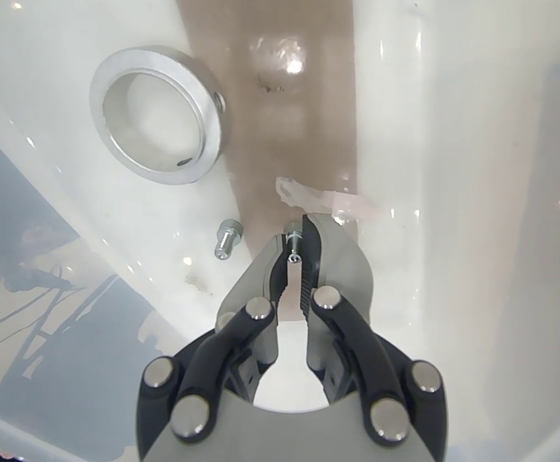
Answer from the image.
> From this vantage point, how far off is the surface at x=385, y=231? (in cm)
13.9 centimeters.
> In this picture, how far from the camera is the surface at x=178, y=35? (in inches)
3.7 inches.
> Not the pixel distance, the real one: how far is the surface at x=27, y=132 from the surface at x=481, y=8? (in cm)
18.9 centimeters.
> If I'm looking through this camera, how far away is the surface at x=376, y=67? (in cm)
9.6 centimeters.
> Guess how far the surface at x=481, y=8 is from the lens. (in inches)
3.3 inches.
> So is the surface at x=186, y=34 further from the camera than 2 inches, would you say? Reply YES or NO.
YES.
